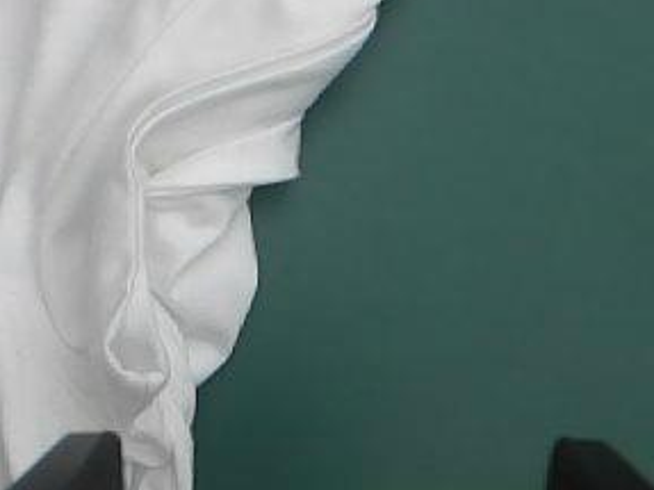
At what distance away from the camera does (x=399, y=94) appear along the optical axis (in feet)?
1.14

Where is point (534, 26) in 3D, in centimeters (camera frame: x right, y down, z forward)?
(6.5, -6.9, 35.3)

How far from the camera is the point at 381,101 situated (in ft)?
1.14

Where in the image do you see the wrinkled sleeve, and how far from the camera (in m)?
(215, 135), 0.308 m

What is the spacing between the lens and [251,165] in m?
0.31

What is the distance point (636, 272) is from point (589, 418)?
47mm

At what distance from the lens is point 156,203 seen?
305mm

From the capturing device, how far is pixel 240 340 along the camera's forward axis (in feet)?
1.10

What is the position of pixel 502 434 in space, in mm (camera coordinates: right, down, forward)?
(53, 57, 340)

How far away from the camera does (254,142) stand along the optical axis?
0.31m

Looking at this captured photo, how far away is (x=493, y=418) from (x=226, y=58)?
0.13 m

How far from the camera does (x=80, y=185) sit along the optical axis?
30.5 cm

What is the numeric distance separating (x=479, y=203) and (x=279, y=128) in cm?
7.1

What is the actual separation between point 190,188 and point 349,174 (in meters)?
0.06

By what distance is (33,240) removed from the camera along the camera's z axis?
316mm
